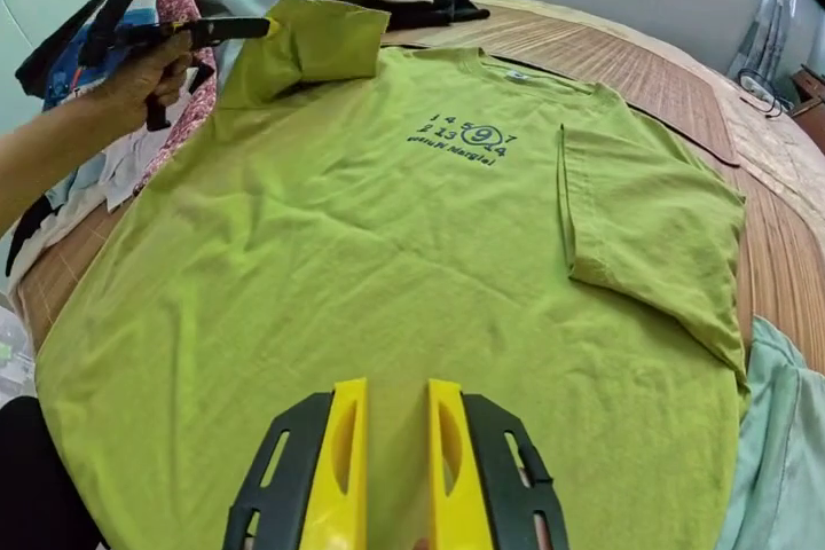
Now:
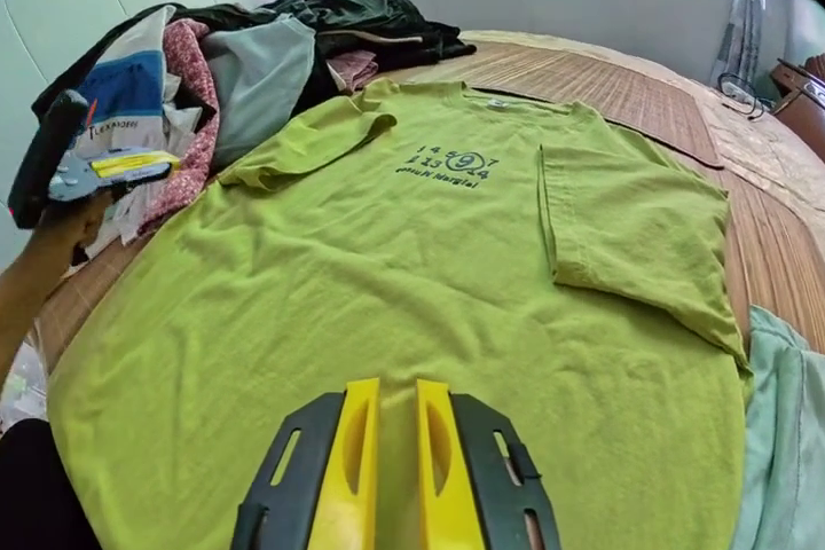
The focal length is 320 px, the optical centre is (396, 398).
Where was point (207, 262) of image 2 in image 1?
[201, 232]
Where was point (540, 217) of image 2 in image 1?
[558, 204]
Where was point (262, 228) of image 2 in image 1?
[262, 196]
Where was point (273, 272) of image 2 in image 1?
[274, 246]
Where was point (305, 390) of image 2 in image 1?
[309, 379]
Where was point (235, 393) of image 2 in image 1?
[236, 378]
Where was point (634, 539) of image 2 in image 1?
[625, 542]
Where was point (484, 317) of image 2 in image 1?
[497, 310]
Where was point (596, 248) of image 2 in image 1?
[614, 244]
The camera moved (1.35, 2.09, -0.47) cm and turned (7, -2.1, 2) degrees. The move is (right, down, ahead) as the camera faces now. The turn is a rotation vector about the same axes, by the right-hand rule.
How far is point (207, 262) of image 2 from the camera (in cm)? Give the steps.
Same point in image 1: (201, 232)
Lens distortion: too large to triangulate
Depth by eye ≈ 32.4 cm
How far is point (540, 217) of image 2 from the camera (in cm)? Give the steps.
Same point in image 1: (558, 204)
Lens distortion: too large to triangulate
Depth by eye ≈ 26.0 cm
